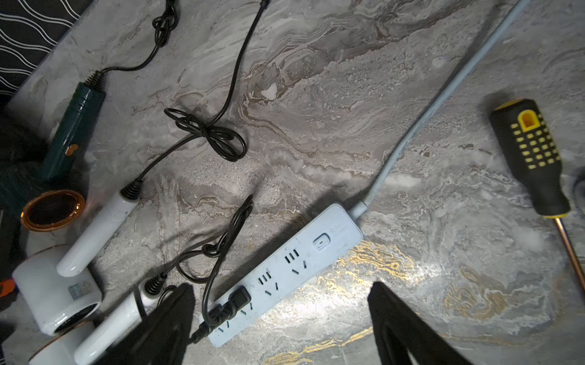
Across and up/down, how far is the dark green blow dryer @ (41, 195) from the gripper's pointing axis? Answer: 0.377 metres left, 0.076 metres down
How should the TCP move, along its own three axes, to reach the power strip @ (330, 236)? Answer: 0.047 metres right, 0.056 metres down, 0.102 metres forward
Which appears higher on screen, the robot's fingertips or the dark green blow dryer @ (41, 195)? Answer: The dark green blow dryer @ (41, 195)
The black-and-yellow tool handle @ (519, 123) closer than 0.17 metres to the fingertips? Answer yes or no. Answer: No
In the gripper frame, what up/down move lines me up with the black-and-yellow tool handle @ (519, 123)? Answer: 0.052 metres up
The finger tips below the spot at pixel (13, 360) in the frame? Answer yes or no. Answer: No
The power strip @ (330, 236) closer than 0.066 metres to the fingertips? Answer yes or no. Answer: No
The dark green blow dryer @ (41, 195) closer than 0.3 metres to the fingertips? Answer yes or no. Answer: No
